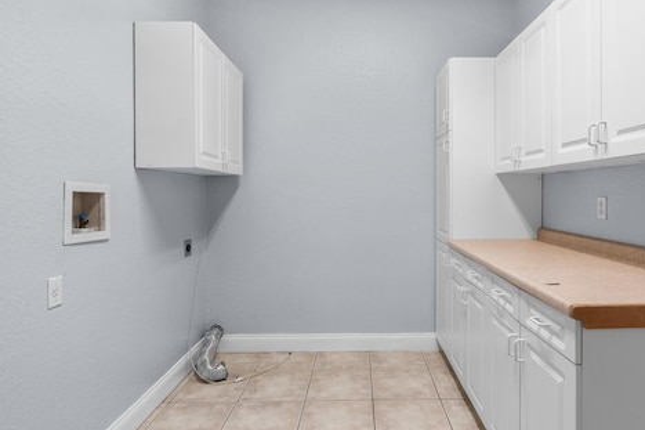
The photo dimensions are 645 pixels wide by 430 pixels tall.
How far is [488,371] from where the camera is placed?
6.59 ft

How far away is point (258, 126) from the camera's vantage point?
3416 millimetres

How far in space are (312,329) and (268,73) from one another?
2.05 metres

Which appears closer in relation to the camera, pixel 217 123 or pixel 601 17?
pixel 601 17

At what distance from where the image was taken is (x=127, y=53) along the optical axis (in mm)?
2317

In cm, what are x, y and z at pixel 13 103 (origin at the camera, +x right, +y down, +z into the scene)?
(-104, -38, 156)

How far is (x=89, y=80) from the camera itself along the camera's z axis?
199 centimetres

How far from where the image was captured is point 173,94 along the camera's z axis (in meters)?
2.41

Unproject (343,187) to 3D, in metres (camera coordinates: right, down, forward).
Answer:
(0.17, -0.22, 3.40)

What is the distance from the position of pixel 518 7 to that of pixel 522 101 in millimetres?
1310

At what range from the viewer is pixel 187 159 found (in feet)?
7.98

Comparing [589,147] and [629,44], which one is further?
[589,147]

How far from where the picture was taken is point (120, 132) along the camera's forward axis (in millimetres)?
2262

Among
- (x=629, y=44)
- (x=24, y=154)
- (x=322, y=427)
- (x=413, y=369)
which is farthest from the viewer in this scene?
(x=413, y=369)

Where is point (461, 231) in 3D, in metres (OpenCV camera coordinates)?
(0.95, 0.11, 2.84)

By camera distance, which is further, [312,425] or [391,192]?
[391,192]

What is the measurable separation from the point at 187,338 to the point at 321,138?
175 cm

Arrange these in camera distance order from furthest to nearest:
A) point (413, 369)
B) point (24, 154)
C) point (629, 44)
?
point (413, 369) > point (24, 154) > point (629, 44)

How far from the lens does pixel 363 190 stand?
339 centimetres

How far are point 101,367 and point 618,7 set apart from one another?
262 centimetres

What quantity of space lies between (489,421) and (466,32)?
2.76 meters

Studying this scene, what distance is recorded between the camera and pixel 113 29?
85.7 inches

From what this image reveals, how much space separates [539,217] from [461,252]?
78 centimetres
